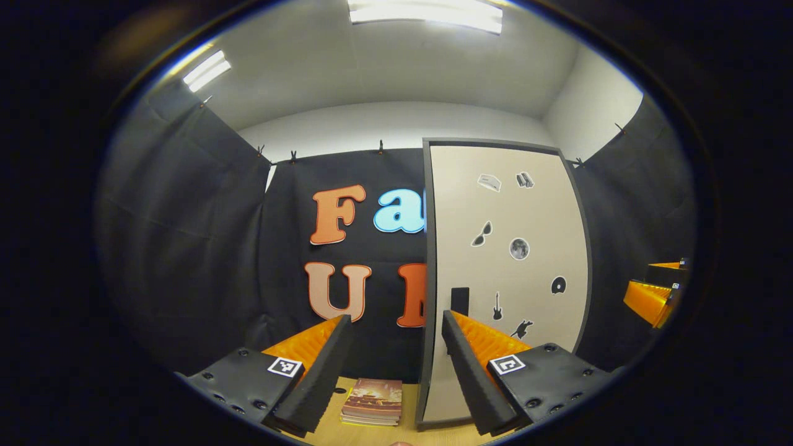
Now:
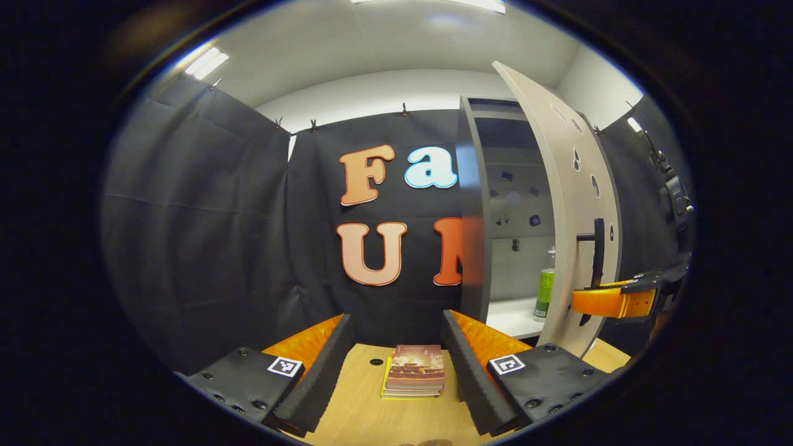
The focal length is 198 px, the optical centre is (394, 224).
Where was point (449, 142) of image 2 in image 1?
[421, 186]
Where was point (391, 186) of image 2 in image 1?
[359, 228]
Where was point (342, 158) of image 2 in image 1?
[315, 196]
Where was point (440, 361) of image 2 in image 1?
[399, 395]
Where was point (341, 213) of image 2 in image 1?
[309, 251]
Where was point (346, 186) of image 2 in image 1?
[316, 224]
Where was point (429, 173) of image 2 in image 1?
[398, 217]
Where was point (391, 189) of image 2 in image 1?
[359, 232]
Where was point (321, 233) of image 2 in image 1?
[290, 268]
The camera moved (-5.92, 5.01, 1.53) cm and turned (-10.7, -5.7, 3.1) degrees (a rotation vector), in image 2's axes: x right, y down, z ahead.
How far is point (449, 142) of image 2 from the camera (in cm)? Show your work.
Match in image 1: (421, 186)
Lens distortion: too large to triangulate
Estimated depth: about 84.6 cm
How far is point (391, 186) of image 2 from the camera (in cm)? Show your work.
Match in image 1: (359, 228)
Lens distortion: small
Without the rotation = (359, 228) rotated by (10.7, 5.7, -3.1) degrees = (378, 192)
Shift in x = 378 - 391 = -13 px
Pixels from centre = 378 - 394 = -16 px
Depth = (focal length * move right - pixels from centre * move ahead) / shift = (198 * (-5.92) - (-16) * 1.53) / (-13) = (-1172.16 - (-24.48)) / (-13) = -1147.68 / (-13) = 88.3 cm
